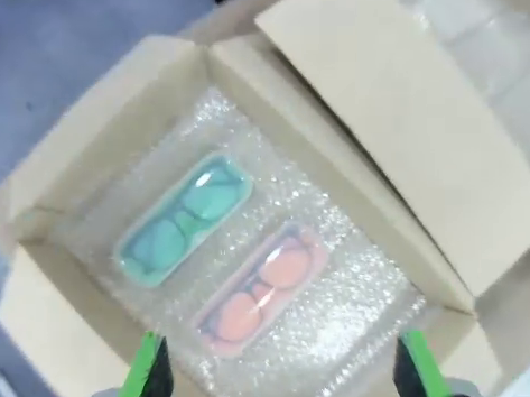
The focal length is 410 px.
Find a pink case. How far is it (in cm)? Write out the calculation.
Position in the image: (291, 257)
Edges: (206, 345), (315, 233)
Apparent size = sqrt((315 - 206)^2 + (345 - 233)^2) = 156 px
Physical size ≈ 16.9 cm
Distance from the camera = focal length * physical size / apparent size = 410 * 16.9 / 156 = 44.4 cm
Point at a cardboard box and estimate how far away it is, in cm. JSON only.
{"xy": [416, 113], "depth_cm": 37.6}
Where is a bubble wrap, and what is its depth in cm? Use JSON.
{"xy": [314, 362], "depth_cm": 42.8}
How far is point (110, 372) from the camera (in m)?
0.329
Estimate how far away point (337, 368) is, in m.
0.428
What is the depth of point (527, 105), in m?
0.443
